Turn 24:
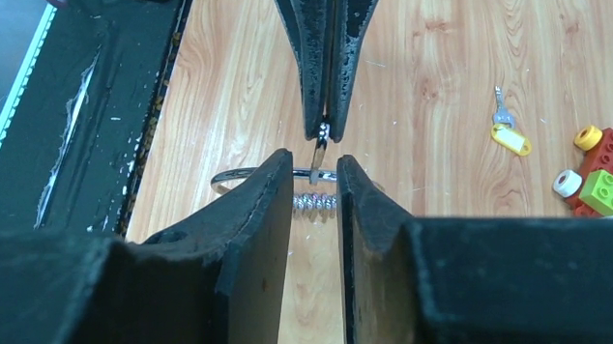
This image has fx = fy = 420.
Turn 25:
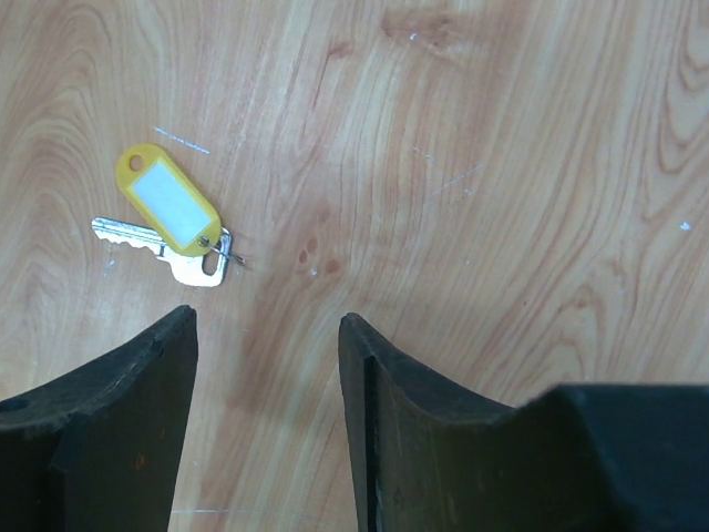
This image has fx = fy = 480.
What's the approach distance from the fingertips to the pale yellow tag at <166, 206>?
Approx. 46 mm
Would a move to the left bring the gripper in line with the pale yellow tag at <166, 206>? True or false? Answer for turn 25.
True
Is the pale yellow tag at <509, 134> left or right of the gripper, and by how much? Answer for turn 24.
199 mm right
